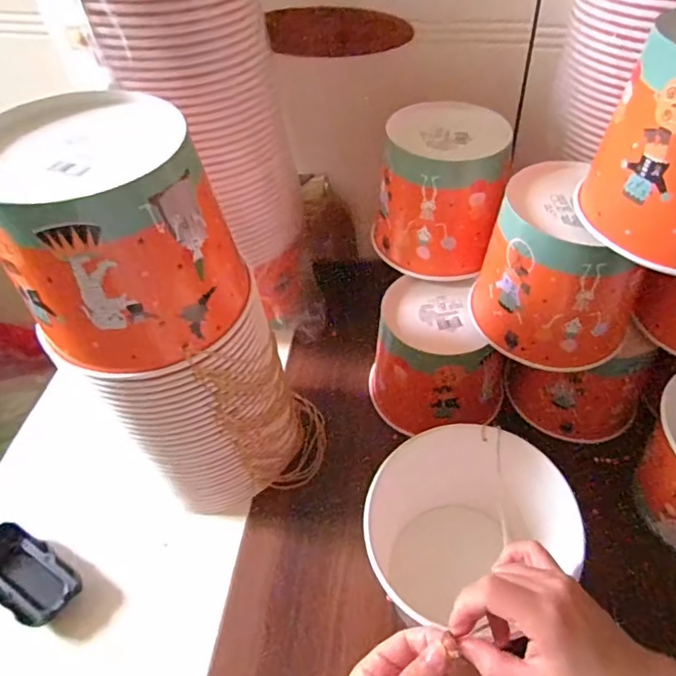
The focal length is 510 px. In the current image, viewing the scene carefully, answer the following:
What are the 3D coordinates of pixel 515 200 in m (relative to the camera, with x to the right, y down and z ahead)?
(0.157, -0.121, 0.428)

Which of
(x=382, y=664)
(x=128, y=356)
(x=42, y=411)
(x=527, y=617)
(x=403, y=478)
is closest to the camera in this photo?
(x=527, y=617)

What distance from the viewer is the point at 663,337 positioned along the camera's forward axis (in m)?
0.47

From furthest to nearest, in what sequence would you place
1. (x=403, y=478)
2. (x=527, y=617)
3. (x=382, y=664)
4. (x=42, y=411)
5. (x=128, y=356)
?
1. (x=42, y=411)
2. (x=403, y=478)
3. (x=128, y=356)
4. (x=382, y=664)
5. (x=527, y=617)

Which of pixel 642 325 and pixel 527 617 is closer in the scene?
pixel 527 617

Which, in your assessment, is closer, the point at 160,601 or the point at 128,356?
the point at 128,356

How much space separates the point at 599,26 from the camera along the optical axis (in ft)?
1.35

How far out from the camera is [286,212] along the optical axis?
59.1 cm

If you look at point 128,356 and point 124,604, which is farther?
point 124,604

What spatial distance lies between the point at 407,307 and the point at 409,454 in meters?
0.16

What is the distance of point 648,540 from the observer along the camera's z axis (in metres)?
0.49

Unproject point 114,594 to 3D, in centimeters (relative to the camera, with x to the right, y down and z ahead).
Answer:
(-20.6, 24.3, 52.0)

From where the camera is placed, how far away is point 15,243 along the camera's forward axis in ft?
1.05

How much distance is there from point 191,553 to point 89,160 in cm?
38.1

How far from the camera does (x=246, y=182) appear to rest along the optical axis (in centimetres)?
53.1

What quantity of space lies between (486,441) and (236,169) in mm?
353

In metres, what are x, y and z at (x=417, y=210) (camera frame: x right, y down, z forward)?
(0.085, -0.131, 0.517)

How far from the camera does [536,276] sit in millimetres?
414

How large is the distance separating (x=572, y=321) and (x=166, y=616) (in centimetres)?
46.0

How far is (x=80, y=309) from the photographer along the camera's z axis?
34.7cm

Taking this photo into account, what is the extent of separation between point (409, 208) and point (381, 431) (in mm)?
260

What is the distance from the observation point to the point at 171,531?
55.6 centimetres

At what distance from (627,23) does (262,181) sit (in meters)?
0.36
